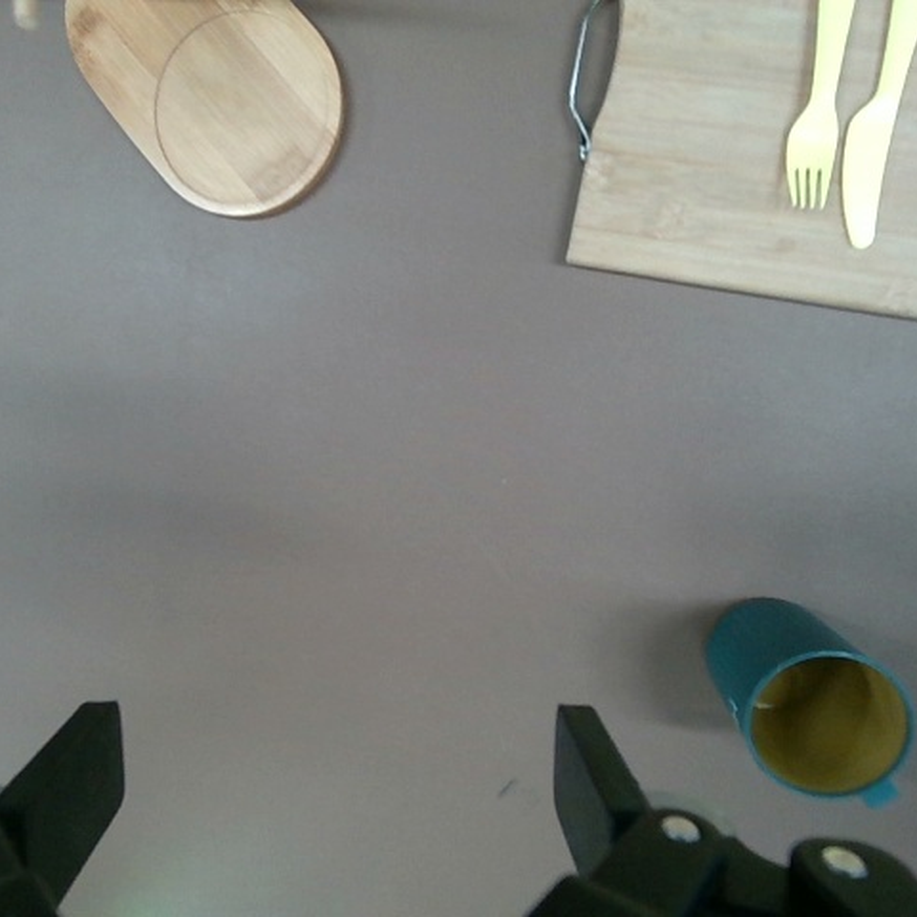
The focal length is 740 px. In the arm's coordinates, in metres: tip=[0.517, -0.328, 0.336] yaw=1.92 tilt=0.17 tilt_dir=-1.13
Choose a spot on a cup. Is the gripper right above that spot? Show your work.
Cup: at (822, 715)
Where the gripper would land: (456, 505)
Offset right in the image ~ 0.221 m
Offset up in the image ~ -0.122 m
Image right, in the arm's axes = (cos(yaw), sin(yaw)) = (cos(1.92), sin(1.92)) = (-0.342, 0.940)
Image up, in the arm's axes = (-sin(yaw), cos(yaw)) = (-0.940, -0.342)
Move = offset right * image right + offset up * image up = 0.221 * (-0.342, 0.940) + (-0.122) * (-0.940, -0.342) = (0.039, 0.249) m
Target = tip + move = (0.517, -0.328) + (0.039, 0.249) = (0.556, -0.079) m
Length of the move = sqrt(0.039**2 + 0.249**2) = 0.252 m
Lined up (within 0.02 m)? 0.252 >= 0.02, so no
